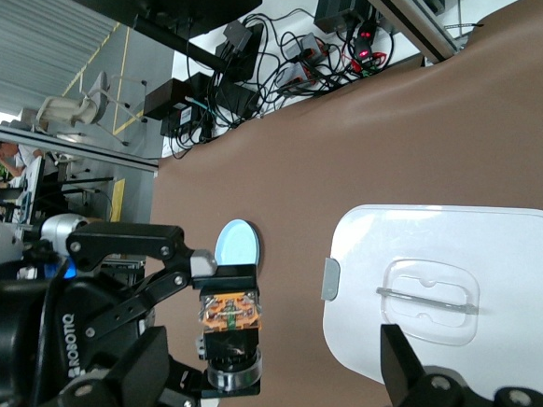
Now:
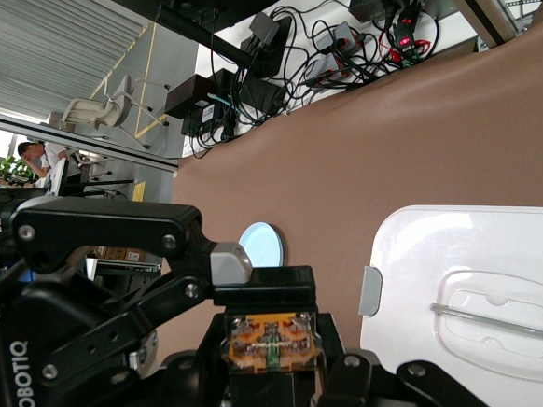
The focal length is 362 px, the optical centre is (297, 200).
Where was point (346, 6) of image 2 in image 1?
[312, 16]
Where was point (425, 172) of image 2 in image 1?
[382, 173]
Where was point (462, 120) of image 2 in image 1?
[412, 127]
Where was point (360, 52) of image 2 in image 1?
[326, 61]
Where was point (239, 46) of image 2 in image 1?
[214, 51]
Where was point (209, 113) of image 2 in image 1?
[187, 115]
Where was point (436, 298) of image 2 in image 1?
[382, 283]
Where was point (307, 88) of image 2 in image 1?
[278, 94]
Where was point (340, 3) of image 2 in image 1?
[307, 13]
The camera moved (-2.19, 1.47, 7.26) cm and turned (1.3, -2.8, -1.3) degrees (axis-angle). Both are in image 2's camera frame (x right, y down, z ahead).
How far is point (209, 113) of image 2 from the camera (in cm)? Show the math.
Match in image 1: (187, 115)
Lens distortion: small
Corrected for the turn = (187, 115) rotated by (-1.3, 2.8, 1.3) degrees = (208, 122)
Shift in y = 122 - 113 = 9 px, too small to triangulate
Estimated depth: about 116.9 cm
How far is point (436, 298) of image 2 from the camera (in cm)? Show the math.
Match in image 1: (382, 283)
Lens distortion: small
Corrected for the turn = (382, 283) rotated by (-1.3, 2.8, 1.3) degrees = (399, 295)
Shift in x = 399 - 436 = -37 px
Pixels from centre = 399 - 297 = 102 px
Depth = (focal length * move right - pixels from centre * move ahead) / shift = (362 * (-2.19) - 102 * 7.26) / (-37) = (-792.78 - 740.52) / (-37) = -1533.3 / (-37) = 41.4 cm
